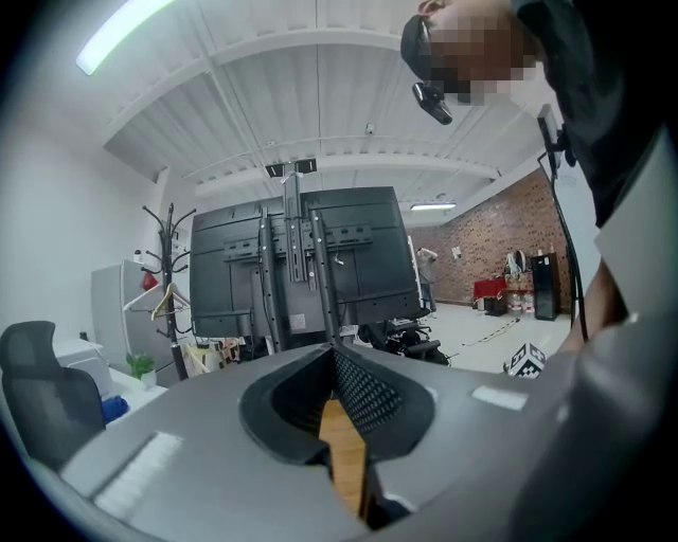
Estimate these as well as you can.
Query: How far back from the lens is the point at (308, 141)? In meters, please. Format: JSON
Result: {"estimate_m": 1.59}
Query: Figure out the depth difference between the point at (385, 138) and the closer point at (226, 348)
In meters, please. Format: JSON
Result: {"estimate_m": 0.43}
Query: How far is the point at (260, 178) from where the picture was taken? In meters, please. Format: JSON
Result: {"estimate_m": 1.84}
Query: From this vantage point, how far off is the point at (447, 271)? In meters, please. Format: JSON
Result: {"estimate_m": 3.86}
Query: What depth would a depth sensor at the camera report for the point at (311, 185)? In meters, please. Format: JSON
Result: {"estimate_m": 2.45}
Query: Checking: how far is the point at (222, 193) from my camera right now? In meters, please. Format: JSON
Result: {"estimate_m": 2.07}
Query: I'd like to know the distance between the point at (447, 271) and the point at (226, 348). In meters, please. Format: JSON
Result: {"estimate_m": 4.90}
